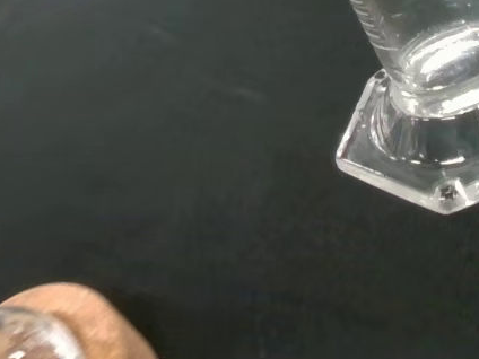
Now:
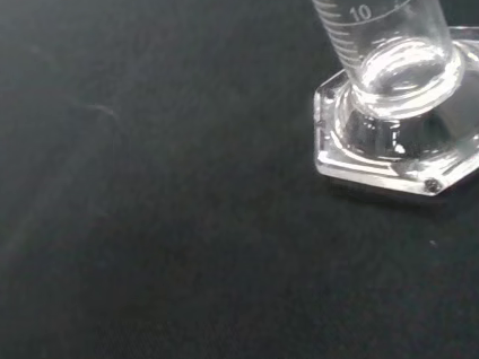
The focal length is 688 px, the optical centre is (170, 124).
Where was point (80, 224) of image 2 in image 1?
[250, 193]
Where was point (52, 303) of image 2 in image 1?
[240, 258]
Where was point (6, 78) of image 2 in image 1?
[128, 53]
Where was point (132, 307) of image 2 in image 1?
[322, 265]
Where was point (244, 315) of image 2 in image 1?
[432, 276]
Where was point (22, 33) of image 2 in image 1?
[132, 10]
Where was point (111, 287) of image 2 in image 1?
[296, 248]
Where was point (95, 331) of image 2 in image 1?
[290, 283]
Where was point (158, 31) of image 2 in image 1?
[285, 22]
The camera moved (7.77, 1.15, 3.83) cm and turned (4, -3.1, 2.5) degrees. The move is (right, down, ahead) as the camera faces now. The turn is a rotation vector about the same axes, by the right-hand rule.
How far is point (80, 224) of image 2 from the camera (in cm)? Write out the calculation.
Match in image 1: (250, 193)
Lens distortion: small
Without the rotation = (250, 193) rotated by (-4, 3.1, -2.5) degrees = (293, 238)
Parallax in x = 293 − 80 = 213 px
Pixels from centre = 293 − 170 = 123 px
Depth = (focal length × move right − pixels from centre × move ahead) / parallax = (688 × 7.77 − 123 × 3.83) / 213 = (5345.76 − 471.09) / 213 = 4874.67 / 213 = 22.9 cm
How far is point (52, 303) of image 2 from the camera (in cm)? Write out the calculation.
Match in image 1: (240, 258)
Lens distortion: small
Without the rotation = (240, 258) rotated by (-4, 3.1, -2.5) degrees = (286, 306)
Parallax in x = 286 − 52 = 234 px
Pixels from centre = 286 − 170 = 116 px
Depth = (focal length × move right − pixels from centre × move ahead) / parallax = (688 × 7.77 − 116 × 3.83) / 234 = (5345.76 − 444.28) / 234 = 4901.48 / 234 = 20.9 cm
